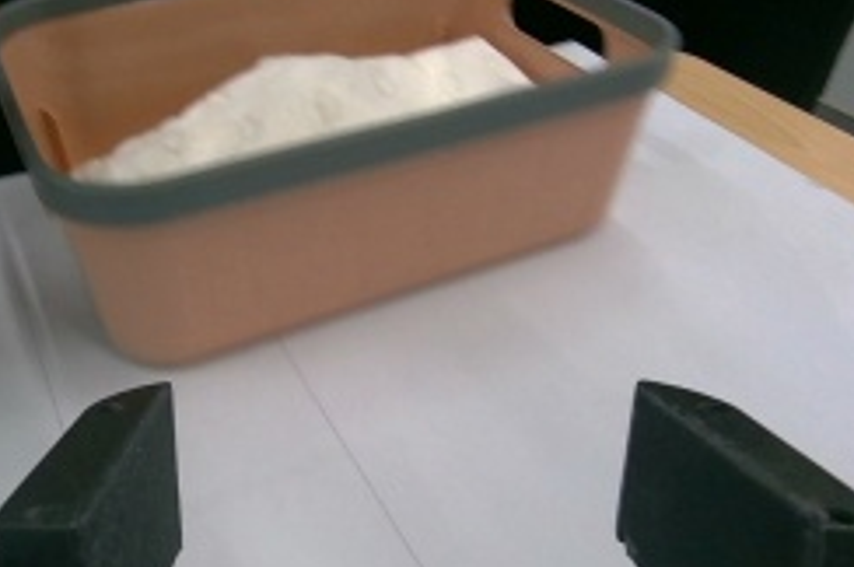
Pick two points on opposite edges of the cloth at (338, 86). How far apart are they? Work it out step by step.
Actual size ≈ 20.4 cm
Opposite edges: (124, 140), (490, 49)
Size in pixels = √((490 − 124)² + (140 − 49)²) = 377 px
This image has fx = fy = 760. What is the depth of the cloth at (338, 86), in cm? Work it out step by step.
Depth = focal length × actual size ÷ size in pixels = 760 × 20.4 ÷ 377 = 41.1 cm
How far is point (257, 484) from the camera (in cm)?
26.9
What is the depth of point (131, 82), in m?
0.396
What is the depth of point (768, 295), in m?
0.333
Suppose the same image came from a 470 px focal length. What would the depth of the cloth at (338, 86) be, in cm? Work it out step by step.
Depth = focal length × actual size ÷ size in pixels = 470 × 20.4 ÷ 377 = 25.4 cm
